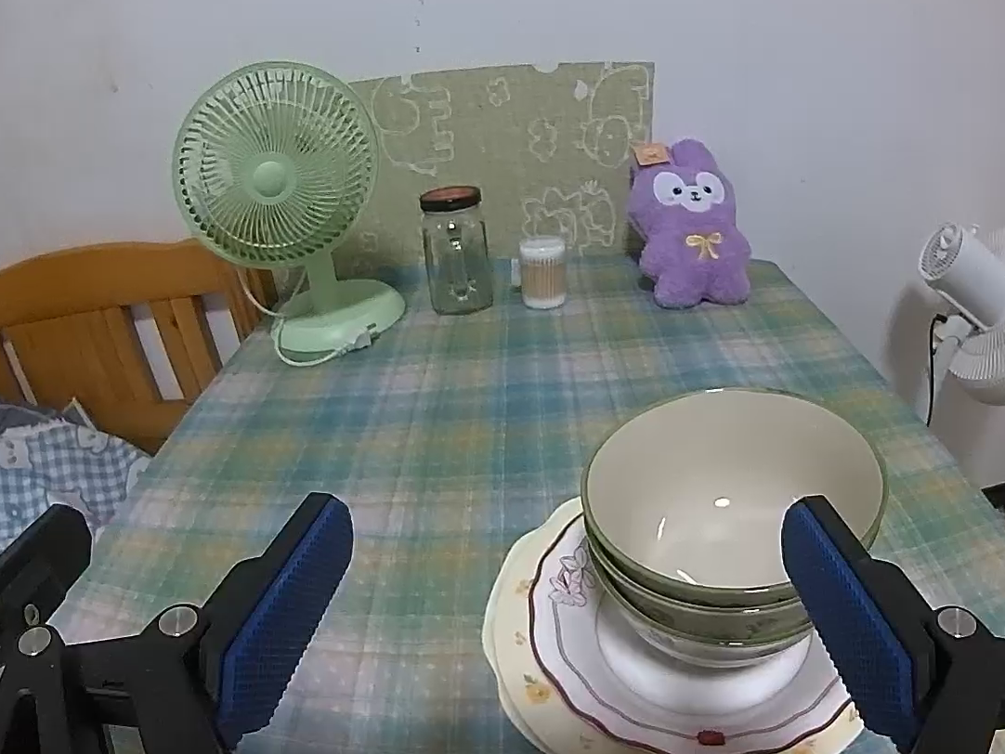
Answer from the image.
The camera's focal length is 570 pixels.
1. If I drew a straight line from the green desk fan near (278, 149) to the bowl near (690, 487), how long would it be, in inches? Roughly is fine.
~18 inches.
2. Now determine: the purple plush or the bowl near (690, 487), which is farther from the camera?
The purple plush.
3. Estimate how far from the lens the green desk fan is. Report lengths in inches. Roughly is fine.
~18 inches.
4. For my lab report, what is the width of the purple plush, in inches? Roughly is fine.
~5 inches.
